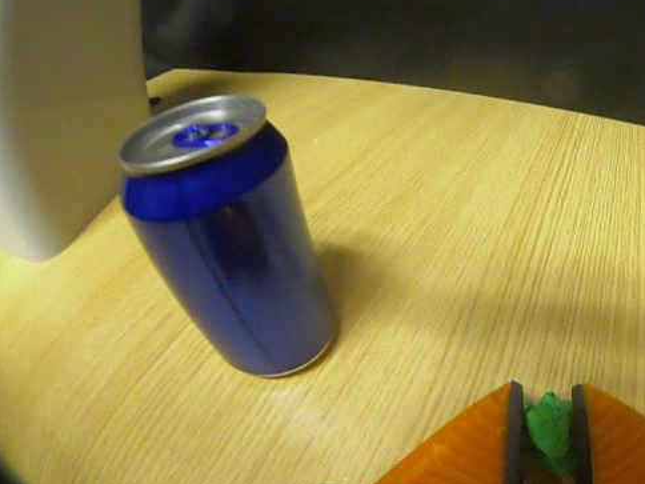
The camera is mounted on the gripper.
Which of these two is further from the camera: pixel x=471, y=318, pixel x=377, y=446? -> pixel x=471, y=318
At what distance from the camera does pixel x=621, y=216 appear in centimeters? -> 23.2 cm
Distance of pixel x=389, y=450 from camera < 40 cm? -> yep
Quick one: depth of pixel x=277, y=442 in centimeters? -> 17.6 cm
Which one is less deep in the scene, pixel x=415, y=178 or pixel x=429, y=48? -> pixel x=415, y=178
